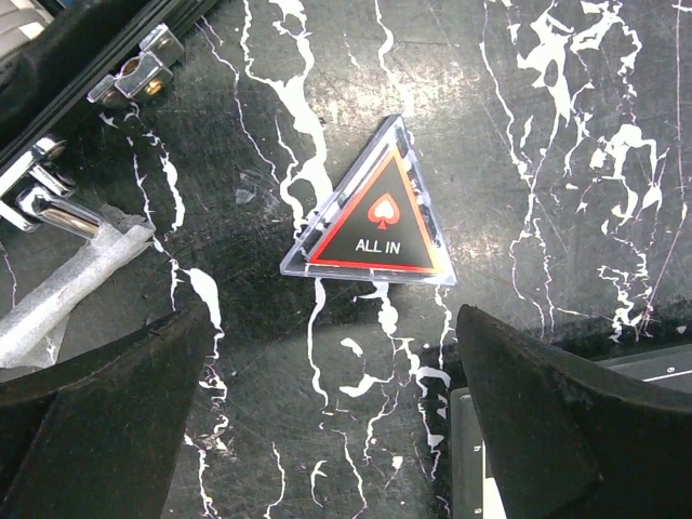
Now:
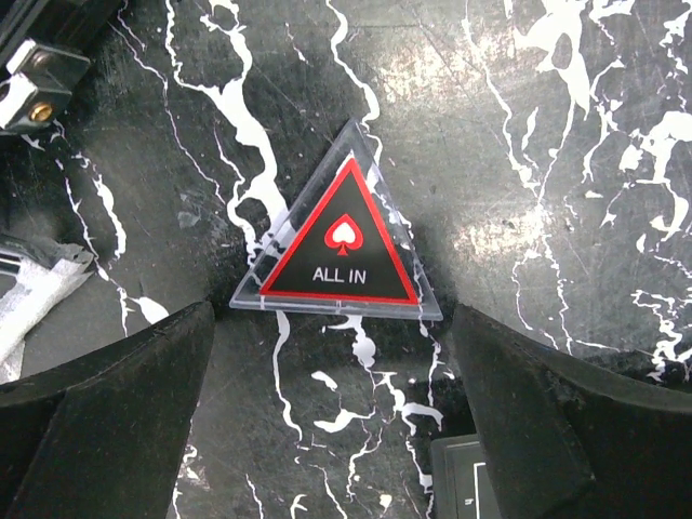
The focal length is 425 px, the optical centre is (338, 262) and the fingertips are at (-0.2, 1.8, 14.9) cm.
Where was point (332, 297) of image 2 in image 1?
[370, 265]
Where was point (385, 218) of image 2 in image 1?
[415, 199]
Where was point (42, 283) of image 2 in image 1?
[110, 250]
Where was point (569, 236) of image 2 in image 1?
[553, 219]
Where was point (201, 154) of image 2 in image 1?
[262, 138]
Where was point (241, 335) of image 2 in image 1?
[281, 305]
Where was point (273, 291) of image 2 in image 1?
[320, 260]
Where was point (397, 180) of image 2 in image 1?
[424, 168]
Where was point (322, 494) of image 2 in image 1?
[341, 459]
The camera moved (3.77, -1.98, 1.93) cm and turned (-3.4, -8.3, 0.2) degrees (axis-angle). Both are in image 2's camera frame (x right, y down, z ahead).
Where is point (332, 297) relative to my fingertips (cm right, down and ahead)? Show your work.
Match in image 1: (370, 265)
Lens distortion: small
Corrected for the turn = (370, 265) rotated by (3.4, 8.3, -0.2) degrees = (433, 239)
Parallax in x = 433 - 332 = 101 px
Pixels from centre = 433 - 338 = 95 px
Depth = (focal length × move right - pixels from centre × move ahead) / parallax = (425 × 3.77 - 95 × 1.93) / 101 = (1602.25 - 183.35) / 101 = 1418.9 / 101 = 14.0 cm
Right of the camera = (x - centre x) × depth / focal length = (332 - 338) × 14.0 / 425 = -0.2 cm
Down from the camera = (y - centre y) × depth / focal length = (297 - 262) × 14.0 / 425 = 1.2 cm
From the fingertips = (right, down, depth) - fingertips = (-0.2, 1.2, 14.0) - (-0.2, 1.8, 14.9) = (0.0, -0.6, -0.9) cm
Would closing now pinch that exact spot? maybe
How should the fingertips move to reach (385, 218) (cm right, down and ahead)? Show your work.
Match in image 1: (415, 199)
Lens distortion: small
Corrected for the turn = (415, 199) rotated by (3.4, 8.3, -0.2) degrees = (482, 170)
Parallax in x = 482 - 385 = 97 px
Pixels from centre = 482 - 338 = 144 px
Depth = (focal length × move right - pixels from centre × move ahead) / parallax = (425 × 3.77 - 144 × 1.93) / 97 = (1602.25 - 277.92) / 97 = 1324.33 / 97 = 13.7 cm
Right of the camera = (x - centre x) × depth / focal length = (385 - 338) × 13.7 / 425 = 1.5 cm
Down from the camera = (y - centre y) × depth / focal length = (218 - 262) × 13.7 / 425 = -1.4 cm
From the fingertips = (right, down, depth) - fingertips = (1.5, -1.4, 13.7) - (-0.2, 1.8, 14.9) = (1.7, -3.2, -1.2) cm
Would closing now pinch that exact spot? no
